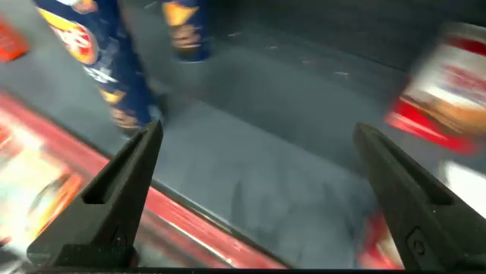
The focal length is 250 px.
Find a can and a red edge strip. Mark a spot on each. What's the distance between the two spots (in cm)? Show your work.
Can: pixel (184, 14), depth ≈ 36.3 cm
Red edge strip: pixel (231, 250), depth ≈ 27.9 cm
Difference across the image ≈ 31.5 cm
Depth difference = 36.3 - 27.9 = 8.4 cm
Distance = √(difference across the image² + depth difference²) = √(31.5² + 8.4²) = 32.6 cm
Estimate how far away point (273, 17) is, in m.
0.44
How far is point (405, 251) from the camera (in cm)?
8.4
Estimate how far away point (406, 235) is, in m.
0.08
